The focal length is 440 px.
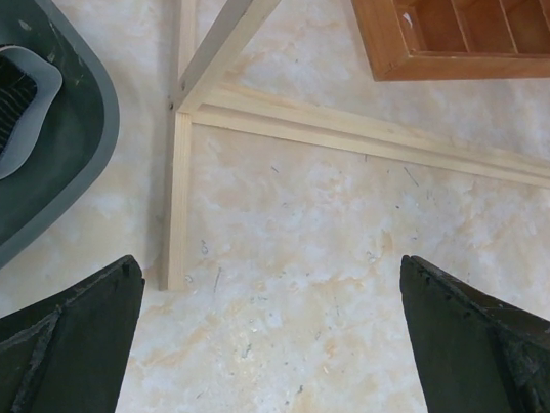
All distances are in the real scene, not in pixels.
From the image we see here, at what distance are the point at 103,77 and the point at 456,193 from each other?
363mm

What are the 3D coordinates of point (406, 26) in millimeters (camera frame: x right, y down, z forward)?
(142, -196, 482)

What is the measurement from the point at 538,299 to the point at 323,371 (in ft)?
0.949

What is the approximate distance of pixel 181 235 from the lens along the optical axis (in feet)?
0.993

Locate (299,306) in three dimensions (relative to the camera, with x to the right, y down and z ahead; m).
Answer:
(0.019, 0.080, 0.353)

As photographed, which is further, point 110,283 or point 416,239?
point 416,239

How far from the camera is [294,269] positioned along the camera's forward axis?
358 millimetres

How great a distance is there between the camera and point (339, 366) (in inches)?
14.05

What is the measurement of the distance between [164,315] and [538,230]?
44.1 centimetres

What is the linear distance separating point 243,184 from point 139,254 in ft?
0.321

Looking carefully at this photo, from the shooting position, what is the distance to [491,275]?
46.2 centimetres

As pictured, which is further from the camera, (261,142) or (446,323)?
(261,142)

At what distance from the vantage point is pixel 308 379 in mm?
342

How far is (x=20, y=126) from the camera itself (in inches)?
10.78

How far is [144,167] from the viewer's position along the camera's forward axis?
321 millimetres

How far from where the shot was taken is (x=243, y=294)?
33.3cm

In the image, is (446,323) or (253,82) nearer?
(446,323)

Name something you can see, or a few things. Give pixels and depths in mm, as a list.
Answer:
- grey tray (75,139): 295 mm
